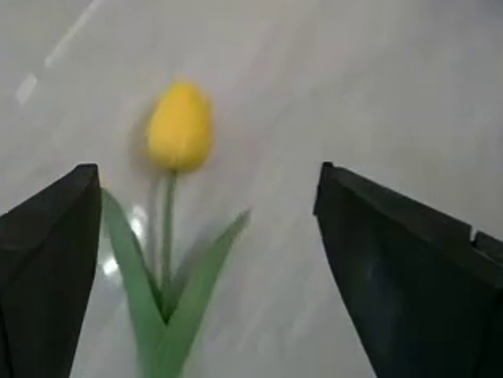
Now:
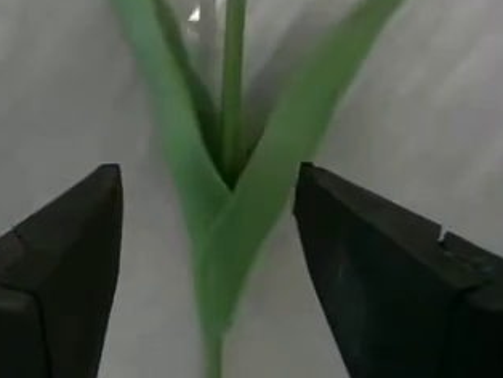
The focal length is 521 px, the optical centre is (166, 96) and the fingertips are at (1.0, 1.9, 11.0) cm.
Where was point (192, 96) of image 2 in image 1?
[148, 277]
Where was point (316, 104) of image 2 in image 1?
[207, 285]
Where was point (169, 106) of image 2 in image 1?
[133, 284]
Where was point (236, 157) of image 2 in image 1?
[169, 308]
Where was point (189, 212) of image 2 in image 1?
[140, 339]
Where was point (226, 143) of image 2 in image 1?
[163, 305]
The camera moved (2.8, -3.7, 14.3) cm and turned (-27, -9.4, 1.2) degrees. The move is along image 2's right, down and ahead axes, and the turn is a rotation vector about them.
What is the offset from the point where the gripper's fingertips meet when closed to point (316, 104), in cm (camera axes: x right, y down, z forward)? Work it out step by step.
In image 1: (207, 285)
Lens distortion: small
Without the rotation = (207, 285) rotated by (27, 9.4, -1.2) degrees = (293, 31)
Parallax in y = 31 − 104 = -73 px
Pixels from centre = 31 − 96 = -65 px
Depth = (focal length × move down − pixels from centre × move ahead) / parallax = (521 × (-3.7) − (-65) × 14.3) / (-73) = (-1927.7 − (-929.5)) / (-73) = -998.2 / (-73) = 13.7 cm
Right of the camera = (x − centre x) × depth / focal length = (316 − 166) × 13.7 / 521 = 3.9 cm
Down from the camera = (y − centre y) × depth / focal length = (104 − 96) × 13.7 / 521 = 0.2 cm
Offset = (right, down, depth) − fingertips = (3.9, 0.2, 13.7) − (1.0, 1.9, 11.0) = (2.9, -1.7, 2.7) cm
Between the fingers? no
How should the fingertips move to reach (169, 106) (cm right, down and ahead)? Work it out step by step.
In image 1: (133, 284)
Lens distortion: small
Without the rotation = (133, 284) rotated by (27, 9.4, -1.2) degrees = (221, 30)
Parallax in y = 30 − 106 = -76 px
Pixels from centre = 30 − 96 = -66 px
Depth = (focal length × move down − pixels from centre × move ahead) / parallax = (521 × (-3.7) − (-66) × 14.3) / (-76) = (-1927.7 − (-943.8)) / (-76) = -983.9 / (-76) = 12.9 cm
Right of the camera = (x − centre x) × depth / focal length = (169 − 166) × 12.9 / 521 = 0.1 cm
Down from the camera = (y − centre y) × depth / focal length = (106 − 96) × 12.9 / 521 = 0.2 cm
Offset = (right, down, depth) − fingertips = (0.1, 0.2, 12.9) − (1.0, 1.9, 11.0) = (-0.9, -1.7, 1.9) cm
Between the fingers? no
